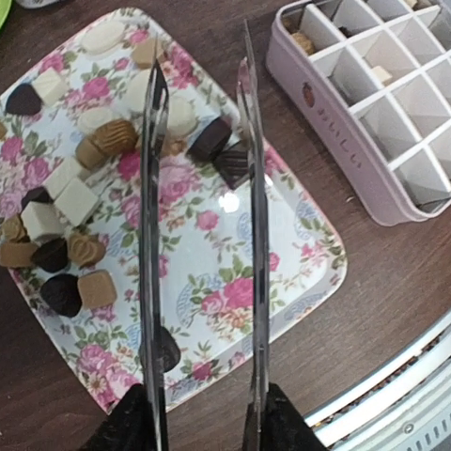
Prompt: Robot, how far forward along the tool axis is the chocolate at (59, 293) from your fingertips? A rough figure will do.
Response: Counting only the direction the gripper points, the chocolate at (59, 293) is ahead of the jaw tips by 11 centimetres.

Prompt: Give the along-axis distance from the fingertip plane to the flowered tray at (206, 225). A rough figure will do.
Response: Measured along the approach axis, the fingertips are short of the flowered tray at (206, 225) by 14 centimetres.

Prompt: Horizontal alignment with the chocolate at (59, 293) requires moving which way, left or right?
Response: Relative to the end effector, the chocolate at (59, 293) falls on the left.

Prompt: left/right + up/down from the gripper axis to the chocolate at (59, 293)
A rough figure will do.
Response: Aligning the claw with the chocolate at (59, 293) in the gripper's frame takes 10 centimetres left and 4 centimetres down.

